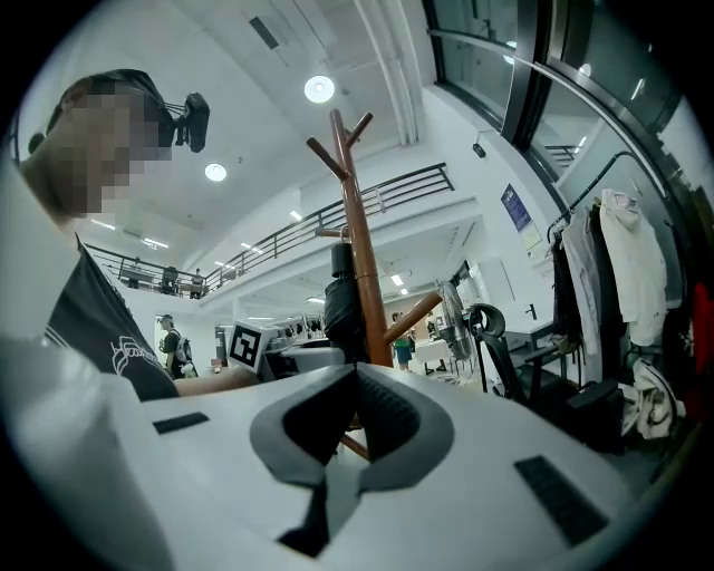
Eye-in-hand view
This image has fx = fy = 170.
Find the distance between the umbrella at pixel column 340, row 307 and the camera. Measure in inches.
Estimated at 9.0 in.
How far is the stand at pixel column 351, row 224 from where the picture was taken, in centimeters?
The camera is 25.1 cm from the stand at pixel column 351, row 224.
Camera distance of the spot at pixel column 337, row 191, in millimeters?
Roughly 3367 mm from the viewpoint.
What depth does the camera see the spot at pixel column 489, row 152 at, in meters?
1.265 m from the camera.
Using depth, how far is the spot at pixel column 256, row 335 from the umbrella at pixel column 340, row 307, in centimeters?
13.2 cm or so.
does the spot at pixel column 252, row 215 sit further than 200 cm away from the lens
yes
